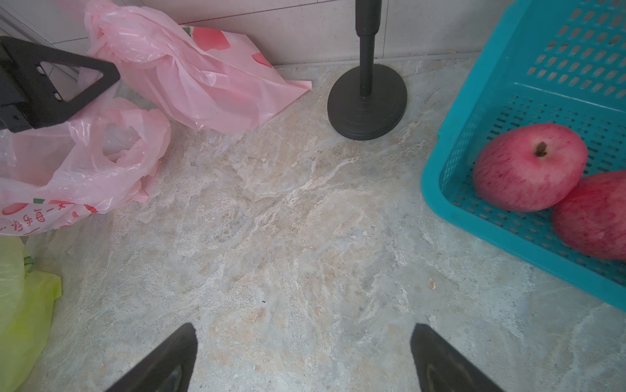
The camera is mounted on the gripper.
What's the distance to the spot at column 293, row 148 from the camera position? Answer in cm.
35.7cm, roughly.
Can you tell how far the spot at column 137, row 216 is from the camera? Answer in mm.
The spot at column 137, row 216 sits about 413mm away.
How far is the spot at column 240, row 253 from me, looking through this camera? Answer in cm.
About 33.8cm.
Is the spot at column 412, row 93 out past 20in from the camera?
no
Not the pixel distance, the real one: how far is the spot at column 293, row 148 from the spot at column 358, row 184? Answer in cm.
approx 11.8cm
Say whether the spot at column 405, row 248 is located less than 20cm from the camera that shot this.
no
